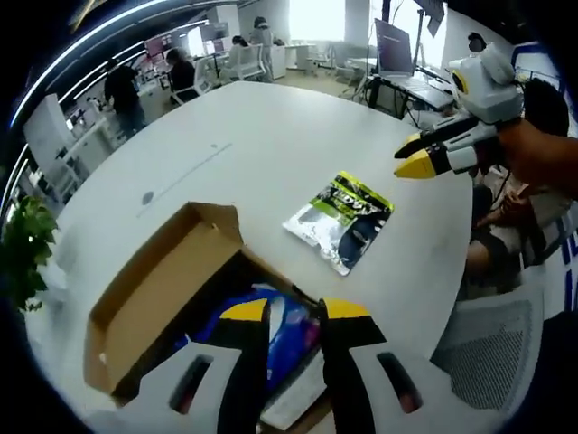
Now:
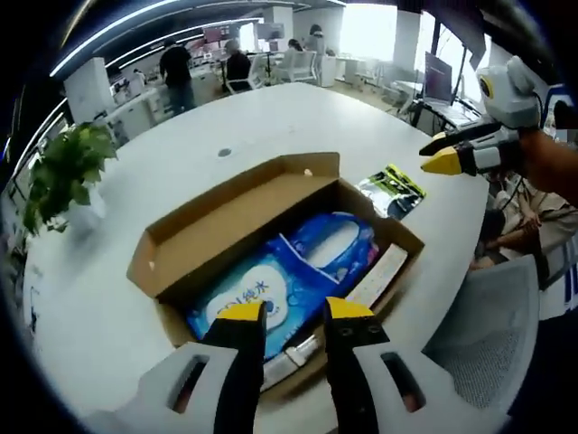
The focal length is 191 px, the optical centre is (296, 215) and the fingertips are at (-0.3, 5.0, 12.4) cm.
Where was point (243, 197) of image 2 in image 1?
[165, 262]
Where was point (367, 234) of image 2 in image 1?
[297, 317]
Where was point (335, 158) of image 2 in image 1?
[233, 215]
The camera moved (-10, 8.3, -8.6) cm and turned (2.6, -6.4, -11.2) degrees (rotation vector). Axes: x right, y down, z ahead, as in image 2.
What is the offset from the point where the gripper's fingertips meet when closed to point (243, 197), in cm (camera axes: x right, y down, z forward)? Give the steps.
Same point in image 1: (165, 262)
Lens distortion: too large to triangulate
Estimated depth ≈ 33.5 cm
Right of the camera ≈ -9.5 cm
Down from the camera ≈ -3.2 cm
From the fingertips = (right, down, depth) - fingertips = (-9.5, -3.2, 33.5) - (-0.3, 5.0, 12.4) = (-9.2, -8.2, 21.1) cm
Would closing now pinch that exact spot? no
